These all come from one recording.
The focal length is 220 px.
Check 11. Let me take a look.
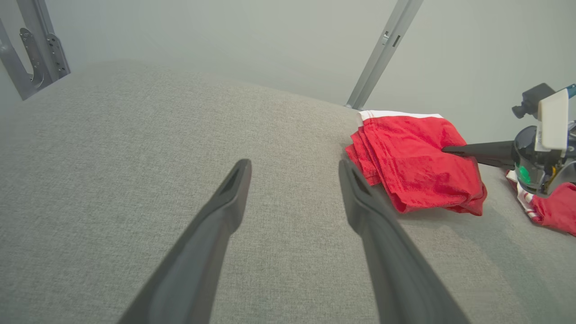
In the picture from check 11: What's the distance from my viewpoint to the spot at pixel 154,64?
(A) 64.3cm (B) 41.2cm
B
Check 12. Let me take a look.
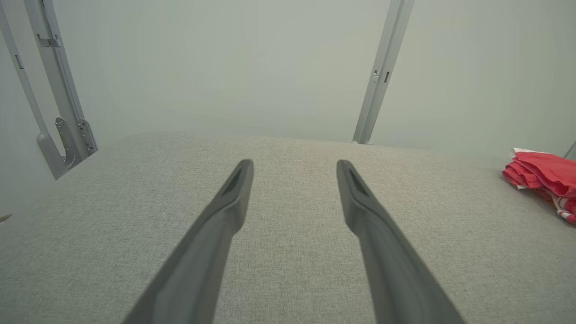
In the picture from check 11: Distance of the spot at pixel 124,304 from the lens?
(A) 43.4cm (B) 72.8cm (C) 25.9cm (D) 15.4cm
D
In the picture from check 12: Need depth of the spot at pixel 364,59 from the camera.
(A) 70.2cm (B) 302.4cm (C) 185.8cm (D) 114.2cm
A
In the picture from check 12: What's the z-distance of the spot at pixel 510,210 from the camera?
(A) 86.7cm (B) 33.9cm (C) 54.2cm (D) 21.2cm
B
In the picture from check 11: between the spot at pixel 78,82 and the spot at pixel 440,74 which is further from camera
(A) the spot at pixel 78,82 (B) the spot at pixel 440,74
B
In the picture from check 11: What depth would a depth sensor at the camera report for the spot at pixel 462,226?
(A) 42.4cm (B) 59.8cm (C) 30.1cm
C
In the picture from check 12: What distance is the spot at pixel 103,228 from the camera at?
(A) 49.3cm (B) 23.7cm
B
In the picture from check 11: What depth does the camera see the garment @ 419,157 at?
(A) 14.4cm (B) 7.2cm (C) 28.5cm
C
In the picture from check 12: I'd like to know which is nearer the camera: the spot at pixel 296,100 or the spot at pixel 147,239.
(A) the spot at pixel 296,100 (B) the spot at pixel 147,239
B
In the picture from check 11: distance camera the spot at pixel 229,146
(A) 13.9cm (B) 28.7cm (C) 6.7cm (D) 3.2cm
B
